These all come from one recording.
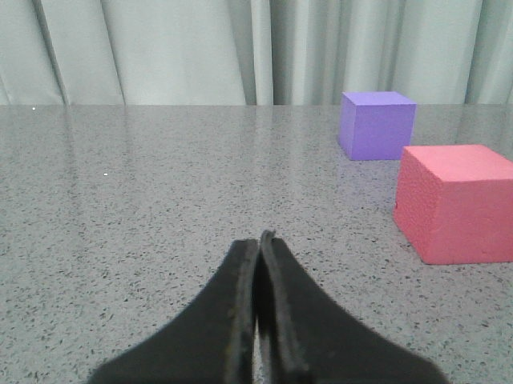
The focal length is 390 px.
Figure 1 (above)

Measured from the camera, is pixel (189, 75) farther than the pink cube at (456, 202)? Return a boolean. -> true
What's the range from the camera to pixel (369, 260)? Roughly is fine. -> 0.26 m
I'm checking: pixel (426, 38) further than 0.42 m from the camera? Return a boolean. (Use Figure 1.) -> true
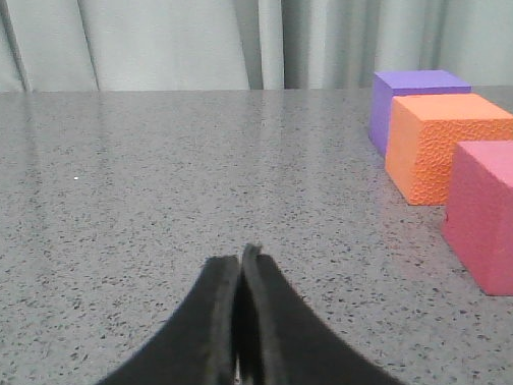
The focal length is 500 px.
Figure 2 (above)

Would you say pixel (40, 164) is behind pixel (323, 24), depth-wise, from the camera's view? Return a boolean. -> false
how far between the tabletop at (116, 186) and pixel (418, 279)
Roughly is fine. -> 0.23 m
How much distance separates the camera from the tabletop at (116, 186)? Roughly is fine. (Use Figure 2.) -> 0.38 m
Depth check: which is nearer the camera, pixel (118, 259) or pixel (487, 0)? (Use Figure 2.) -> pixel (118, 259)
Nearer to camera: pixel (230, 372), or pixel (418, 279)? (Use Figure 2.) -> pixel (230, 372)
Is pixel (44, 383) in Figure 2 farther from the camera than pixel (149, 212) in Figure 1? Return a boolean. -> false
